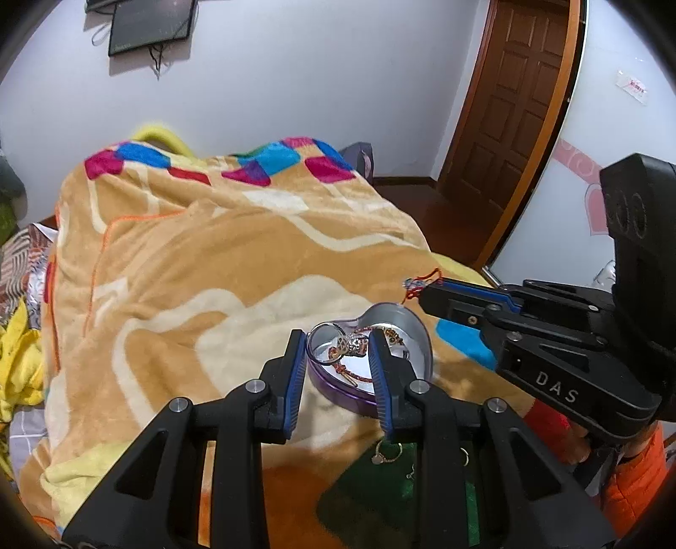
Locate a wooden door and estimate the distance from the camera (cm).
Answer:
(519, 96), 112.0 cm

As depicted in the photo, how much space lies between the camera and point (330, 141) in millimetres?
1443

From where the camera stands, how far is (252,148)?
1242 mm

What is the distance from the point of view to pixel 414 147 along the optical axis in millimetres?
1789

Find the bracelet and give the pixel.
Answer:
(418,283)

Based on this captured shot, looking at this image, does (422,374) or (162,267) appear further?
(162,267)

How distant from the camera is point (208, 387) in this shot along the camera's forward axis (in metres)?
0.167

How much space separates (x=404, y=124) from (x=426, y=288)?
1.833m

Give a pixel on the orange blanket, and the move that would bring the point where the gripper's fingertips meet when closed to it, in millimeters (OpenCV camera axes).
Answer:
(237, 254), offset (-104, -53, 123)

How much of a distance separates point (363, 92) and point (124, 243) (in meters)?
1.508

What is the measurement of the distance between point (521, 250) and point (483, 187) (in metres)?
0.876

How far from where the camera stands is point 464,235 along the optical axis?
1624 mm

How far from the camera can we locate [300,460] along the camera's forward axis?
0.141 meters

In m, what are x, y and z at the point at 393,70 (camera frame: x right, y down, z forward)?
(0.342, -1.259, 1.233)

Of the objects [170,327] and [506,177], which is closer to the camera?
[170,327]

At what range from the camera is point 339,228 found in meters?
0.340

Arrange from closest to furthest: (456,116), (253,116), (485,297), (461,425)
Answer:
(461,425) → (485,297) → (253,116) → (456,116)

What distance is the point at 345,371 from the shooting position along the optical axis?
0.613 feet

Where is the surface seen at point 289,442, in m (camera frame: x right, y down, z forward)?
(-0.034, 0.116, 0.148)

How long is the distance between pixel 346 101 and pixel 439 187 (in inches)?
45.26

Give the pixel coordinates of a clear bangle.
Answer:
[321,333]

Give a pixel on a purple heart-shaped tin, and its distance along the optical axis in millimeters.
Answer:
[411, 333], 214 millimeters
